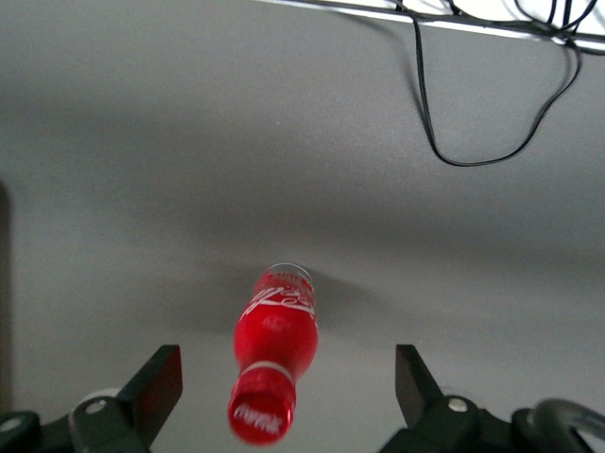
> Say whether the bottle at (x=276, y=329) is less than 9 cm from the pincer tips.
yes
